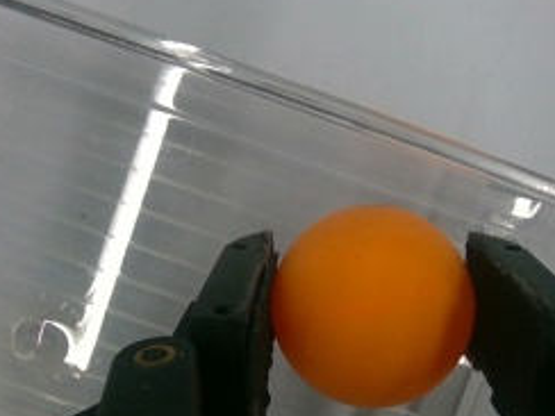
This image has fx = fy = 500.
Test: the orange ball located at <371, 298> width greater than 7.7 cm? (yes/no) no
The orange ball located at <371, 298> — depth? 7.5 cm
